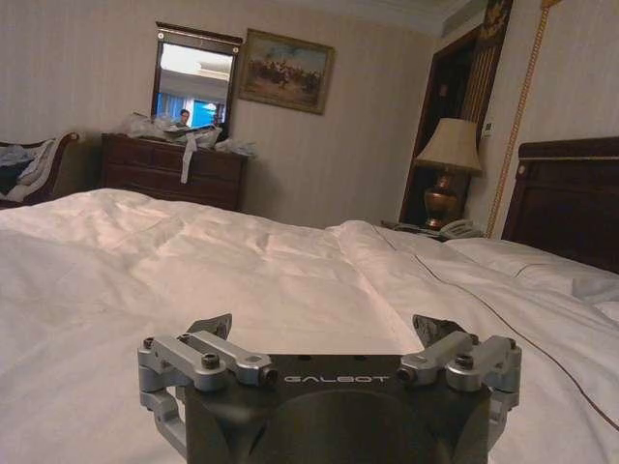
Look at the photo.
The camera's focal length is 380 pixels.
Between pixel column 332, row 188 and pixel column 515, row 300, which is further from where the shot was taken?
I think pixel column 332, row 188.
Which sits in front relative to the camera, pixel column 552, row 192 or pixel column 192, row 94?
Pixel column 552, row 192 is nearer the lens.
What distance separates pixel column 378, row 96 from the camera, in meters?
That's 3.68 meters.
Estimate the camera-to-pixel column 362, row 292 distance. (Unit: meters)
0.88 meters from the camera.
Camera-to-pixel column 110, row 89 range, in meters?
Pixel column 110, row 89 sits about 3.44 meters away.
